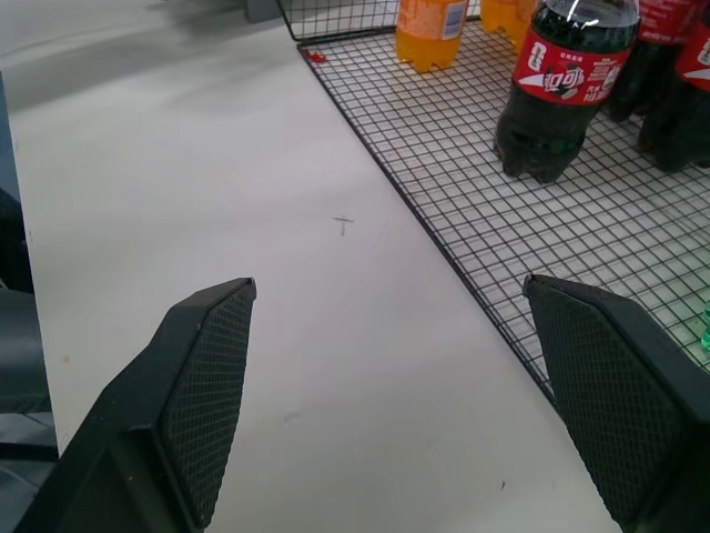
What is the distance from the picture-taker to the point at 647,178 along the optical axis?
1.075 feet

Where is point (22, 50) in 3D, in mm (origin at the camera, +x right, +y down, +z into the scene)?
(-320, -208, 415)

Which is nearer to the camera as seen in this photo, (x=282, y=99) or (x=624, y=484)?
(x=624, y=484)

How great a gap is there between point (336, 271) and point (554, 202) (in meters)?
0.165

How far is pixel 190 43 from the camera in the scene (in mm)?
431

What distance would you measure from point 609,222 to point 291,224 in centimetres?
21.5

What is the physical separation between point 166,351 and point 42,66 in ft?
1.528

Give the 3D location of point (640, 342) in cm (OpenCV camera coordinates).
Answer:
(4.4, 1.2, 6.7)

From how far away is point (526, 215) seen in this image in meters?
0.297

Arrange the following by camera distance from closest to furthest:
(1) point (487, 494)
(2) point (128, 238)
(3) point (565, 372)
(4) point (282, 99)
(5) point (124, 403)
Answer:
1. (5) point (124, 403)
2. (3) point (565, 372)
3. (1) point (487, 494)
4. (2) point (128, 238)
5. (4) point (282, 99)

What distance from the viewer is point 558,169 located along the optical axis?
0.309m

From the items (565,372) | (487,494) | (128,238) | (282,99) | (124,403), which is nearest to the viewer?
(124,403)

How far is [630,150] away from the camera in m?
0.348

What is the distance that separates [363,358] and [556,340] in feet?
0.477

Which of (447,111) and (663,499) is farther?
(447,111)

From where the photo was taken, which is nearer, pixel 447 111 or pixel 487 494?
pixel 487 494

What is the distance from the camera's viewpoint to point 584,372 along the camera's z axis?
78mm

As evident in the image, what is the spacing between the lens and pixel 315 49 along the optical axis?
432 mm

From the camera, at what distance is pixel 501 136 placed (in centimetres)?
30.4

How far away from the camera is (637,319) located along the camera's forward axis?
0.233 feet

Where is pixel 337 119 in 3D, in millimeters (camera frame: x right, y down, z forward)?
(-12, -121, 359)

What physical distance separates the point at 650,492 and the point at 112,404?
7.7cm

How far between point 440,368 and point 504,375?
3.2 cm
